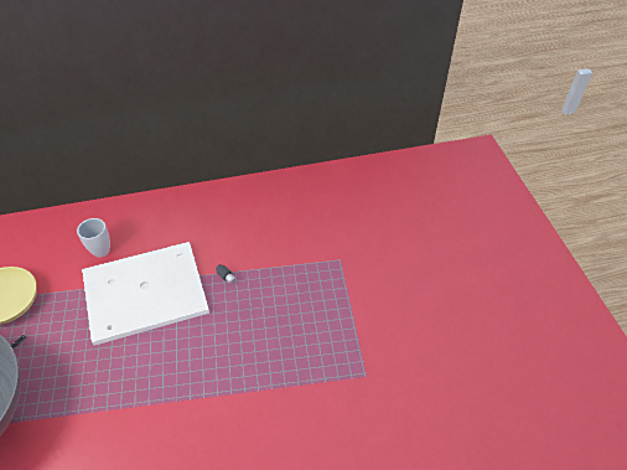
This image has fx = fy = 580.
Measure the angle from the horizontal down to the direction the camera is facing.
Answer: 49 degrees.
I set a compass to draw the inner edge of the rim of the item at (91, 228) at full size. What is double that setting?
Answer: 1.7 inches.
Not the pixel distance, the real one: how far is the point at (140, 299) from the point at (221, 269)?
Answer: 5.6 inches.
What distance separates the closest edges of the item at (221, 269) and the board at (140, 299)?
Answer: 1.2 inches.
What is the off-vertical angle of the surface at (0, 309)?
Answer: 90 degrees.
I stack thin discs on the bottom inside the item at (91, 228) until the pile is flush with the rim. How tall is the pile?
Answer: 2.0 inches.
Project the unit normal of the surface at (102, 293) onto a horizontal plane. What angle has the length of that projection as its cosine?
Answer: 90 degrees.
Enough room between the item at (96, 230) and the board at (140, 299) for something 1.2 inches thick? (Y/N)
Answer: N.
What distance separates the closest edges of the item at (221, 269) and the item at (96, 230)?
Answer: 7.7 inches.
